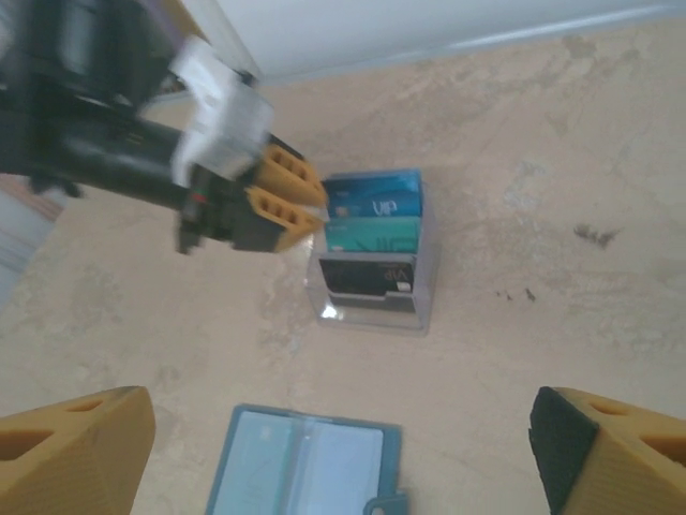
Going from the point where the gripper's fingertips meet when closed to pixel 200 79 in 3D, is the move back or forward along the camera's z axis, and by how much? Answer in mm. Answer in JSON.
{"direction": "forward", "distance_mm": 144}

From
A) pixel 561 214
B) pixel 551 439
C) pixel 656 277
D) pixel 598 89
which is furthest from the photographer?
pixel 598 89

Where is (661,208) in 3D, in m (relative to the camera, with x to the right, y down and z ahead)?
(0.260, -0.037, 0.338)

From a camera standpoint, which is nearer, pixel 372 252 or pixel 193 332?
pixel 372 252

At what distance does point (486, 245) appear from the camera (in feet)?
1.25

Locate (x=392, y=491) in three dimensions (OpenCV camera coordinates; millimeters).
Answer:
(38, 172, 305)

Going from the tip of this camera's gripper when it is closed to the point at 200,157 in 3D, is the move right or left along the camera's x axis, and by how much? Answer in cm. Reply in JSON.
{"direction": "left", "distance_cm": 8.3}

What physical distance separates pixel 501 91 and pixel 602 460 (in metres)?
0.48

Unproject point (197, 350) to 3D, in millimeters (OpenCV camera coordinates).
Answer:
(-153, 102, 450)

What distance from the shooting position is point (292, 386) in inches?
15.15

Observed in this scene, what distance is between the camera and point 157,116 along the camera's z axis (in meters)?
0.77

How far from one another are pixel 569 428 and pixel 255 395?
35.2 cm

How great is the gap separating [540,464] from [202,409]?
0.38 m

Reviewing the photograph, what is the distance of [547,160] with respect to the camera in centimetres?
40.3

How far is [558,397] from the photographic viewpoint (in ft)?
0.28

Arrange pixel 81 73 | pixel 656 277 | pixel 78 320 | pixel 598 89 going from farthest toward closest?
pixel 78 320, pixel 598 89, pixel 656 277, pixel 81 73

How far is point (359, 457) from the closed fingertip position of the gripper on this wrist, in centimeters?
26.2

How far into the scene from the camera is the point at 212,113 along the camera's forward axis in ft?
0.77

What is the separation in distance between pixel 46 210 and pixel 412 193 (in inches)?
28.17

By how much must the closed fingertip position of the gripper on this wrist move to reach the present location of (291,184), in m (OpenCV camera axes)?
(-0.038, -0.087, 0.225)

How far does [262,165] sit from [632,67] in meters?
0.39

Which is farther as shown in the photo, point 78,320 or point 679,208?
point 78,320

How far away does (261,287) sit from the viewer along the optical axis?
46.1 cm

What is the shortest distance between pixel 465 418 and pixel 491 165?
246 mm

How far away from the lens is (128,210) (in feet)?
2.11

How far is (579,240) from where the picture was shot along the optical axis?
1.152 feet

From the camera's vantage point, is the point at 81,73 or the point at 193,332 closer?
the point at 81,73
